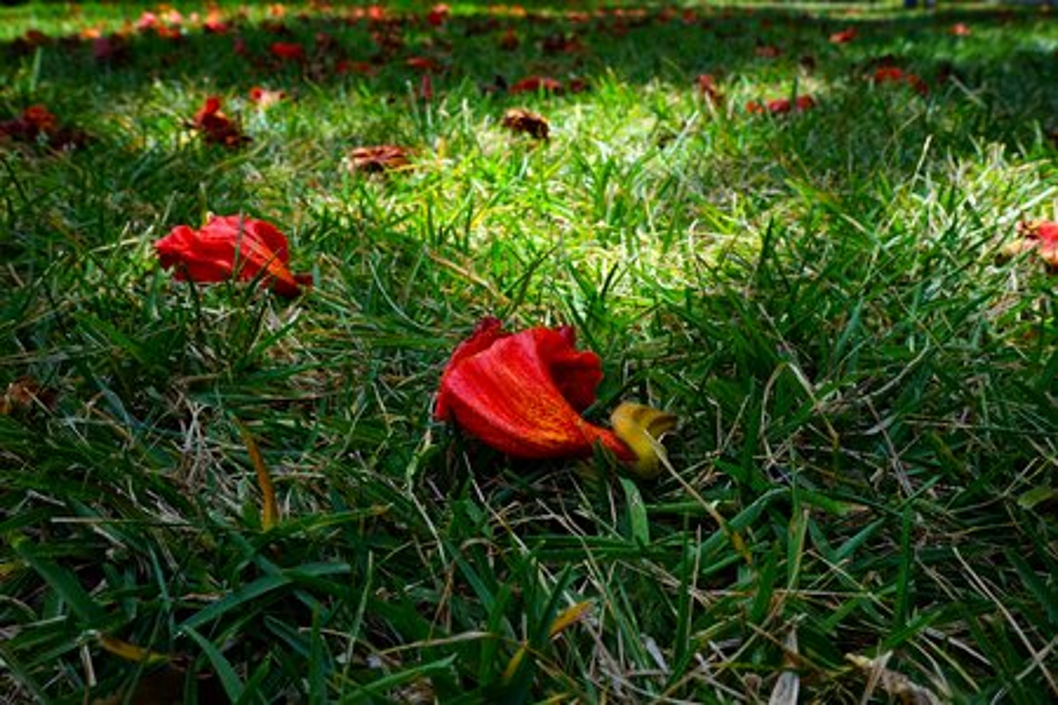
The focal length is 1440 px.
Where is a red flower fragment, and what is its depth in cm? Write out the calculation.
Position in the image: (541, 398)
Edges: (447, 365), (657, 442)
Size in the image = √((657 - 447)² + (442 - 365)²) = 224 px
True size ≈ 8.6 cm
Depth = focal length × true size / size in the image = 1440 × 8.6 / 224 = 55.3 cm
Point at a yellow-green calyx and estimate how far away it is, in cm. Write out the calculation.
Position in the image: (643, 435)
Edges: (631, 403), (652, 475)
Size in the image = √((652 - 631)² + (475 - 403)²) = 75 px
True size ≈ 3.0 cm
Depth = focal length × true size / size in the image = 1440 × 3.0 / 75 = 57.6 cm
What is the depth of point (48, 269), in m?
0.70
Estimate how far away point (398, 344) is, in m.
0.65
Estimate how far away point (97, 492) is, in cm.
54.2
